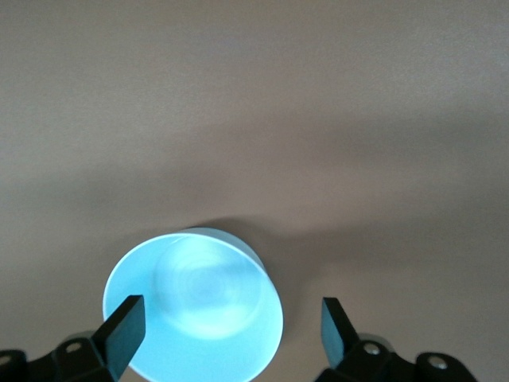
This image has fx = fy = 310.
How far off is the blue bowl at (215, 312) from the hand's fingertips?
92 millimetres.
